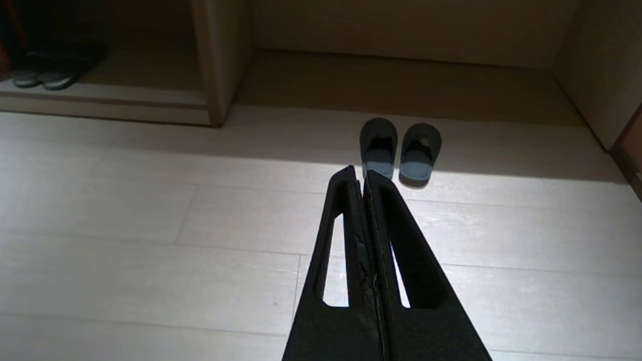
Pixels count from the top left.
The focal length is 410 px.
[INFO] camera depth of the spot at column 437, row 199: 1.045 meters
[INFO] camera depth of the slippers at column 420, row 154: 1.146 meters
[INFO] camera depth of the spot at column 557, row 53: 1.524 meters
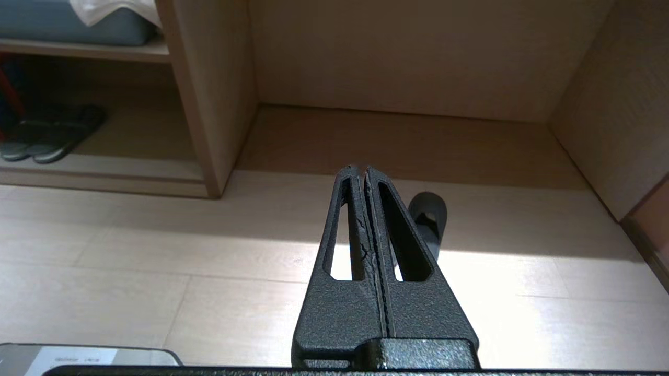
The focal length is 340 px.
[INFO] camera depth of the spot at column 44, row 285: 0.772 meters
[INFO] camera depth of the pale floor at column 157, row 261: 0.830 meters
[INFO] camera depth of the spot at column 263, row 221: 0.935 meters
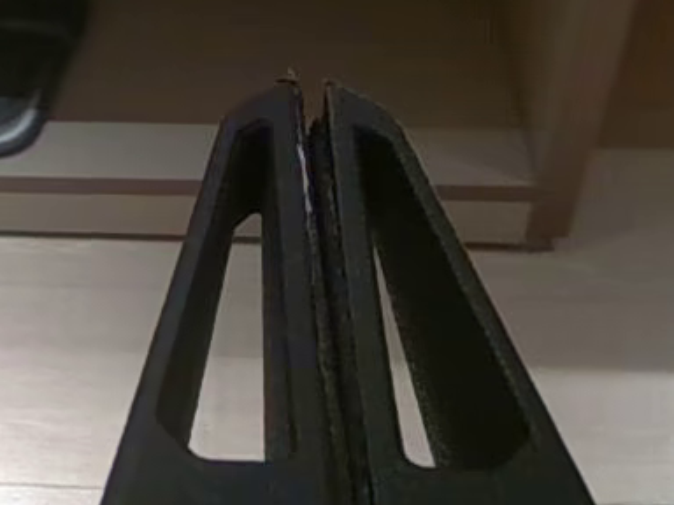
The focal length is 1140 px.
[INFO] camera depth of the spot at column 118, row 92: 1.037 meters
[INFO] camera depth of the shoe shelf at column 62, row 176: 0.962 meters
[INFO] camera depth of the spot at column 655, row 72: 1.209 meters
